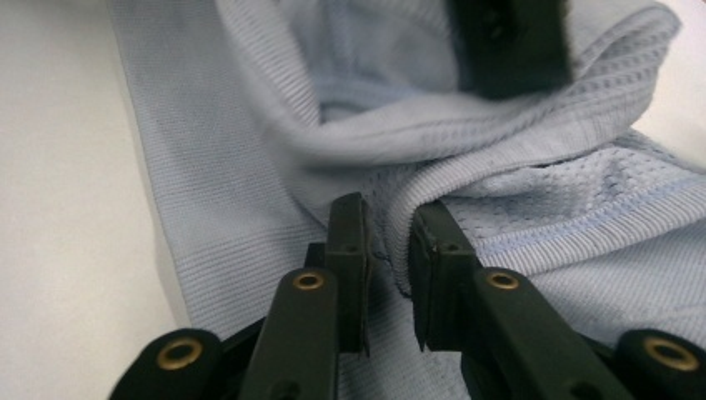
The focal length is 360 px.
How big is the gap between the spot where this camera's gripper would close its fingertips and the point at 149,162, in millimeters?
77

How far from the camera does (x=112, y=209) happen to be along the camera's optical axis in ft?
0.394

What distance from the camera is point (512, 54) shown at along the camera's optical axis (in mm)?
74

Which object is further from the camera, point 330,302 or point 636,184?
point 636,184

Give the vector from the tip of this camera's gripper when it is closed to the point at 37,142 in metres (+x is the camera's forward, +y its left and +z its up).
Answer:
(0.010, 0.116, 0.026)

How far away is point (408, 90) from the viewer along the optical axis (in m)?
0.099

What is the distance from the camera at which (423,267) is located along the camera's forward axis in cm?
7.8

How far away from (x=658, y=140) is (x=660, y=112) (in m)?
0.027

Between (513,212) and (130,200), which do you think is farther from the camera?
(130,200)

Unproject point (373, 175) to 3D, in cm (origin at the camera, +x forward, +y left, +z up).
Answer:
(9.8, -0.6, 0.6)

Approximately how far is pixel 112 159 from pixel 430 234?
0.382 feet

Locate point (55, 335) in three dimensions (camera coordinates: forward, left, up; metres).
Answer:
(0.099, 0.081, -0.037)

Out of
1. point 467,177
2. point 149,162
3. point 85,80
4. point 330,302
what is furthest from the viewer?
point 85,80

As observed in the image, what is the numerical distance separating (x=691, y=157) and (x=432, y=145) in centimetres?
19.7

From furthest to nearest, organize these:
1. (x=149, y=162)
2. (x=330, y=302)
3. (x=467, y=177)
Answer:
(x=149, y=162) → (x=467, y=177) → (x=330, y=302)

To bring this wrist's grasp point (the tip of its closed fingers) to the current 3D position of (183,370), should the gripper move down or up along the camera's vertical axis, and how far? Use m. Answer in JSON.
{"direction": "down", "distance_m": 0.019}

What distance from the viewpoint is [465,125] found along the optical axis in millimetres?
85

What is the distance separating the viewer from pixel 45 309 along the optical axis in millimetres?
101

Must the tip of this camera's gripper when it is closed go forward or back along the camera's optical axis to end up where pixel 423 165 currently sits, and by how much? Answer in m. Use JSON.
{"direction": "back", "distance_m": 0.021}

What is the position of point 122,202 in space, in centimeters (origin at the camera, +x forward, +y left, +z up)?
(12.2, 7.8, -0.1)

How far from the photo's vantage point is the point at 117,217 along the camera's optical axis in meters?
0.119

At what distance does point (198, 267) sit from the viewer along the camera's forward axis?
0.318 ft

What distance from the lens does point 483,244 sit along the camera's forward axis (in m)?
0.088

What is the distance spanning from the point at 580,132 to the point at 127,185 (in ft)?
0.456

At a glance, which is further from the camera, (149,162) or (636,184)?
(149,162)

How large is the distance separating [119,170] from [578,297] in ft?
0.478
